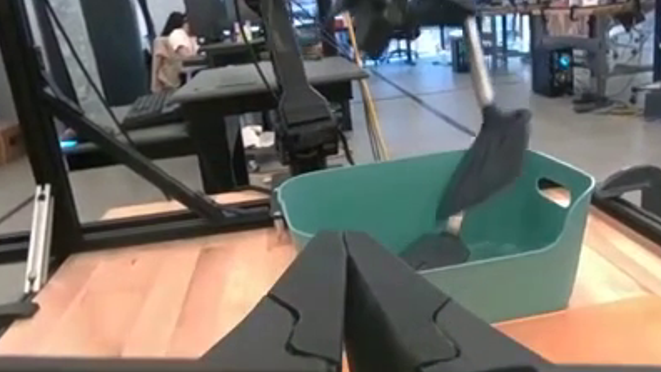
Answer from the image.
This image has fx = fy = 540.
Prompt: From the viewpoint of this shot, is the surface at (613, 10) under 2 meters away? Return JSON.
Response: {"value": false}

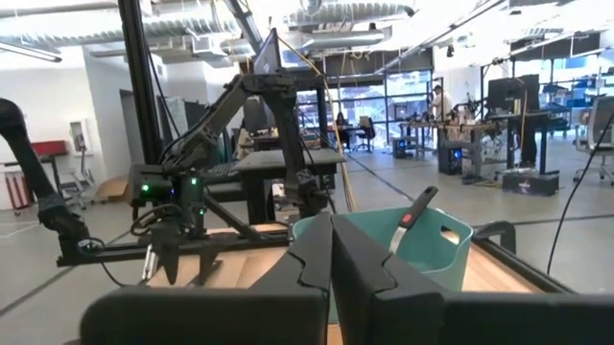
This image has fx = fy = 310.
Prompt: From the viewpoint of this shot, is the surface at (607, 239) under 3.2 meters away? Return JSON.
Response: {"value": true}

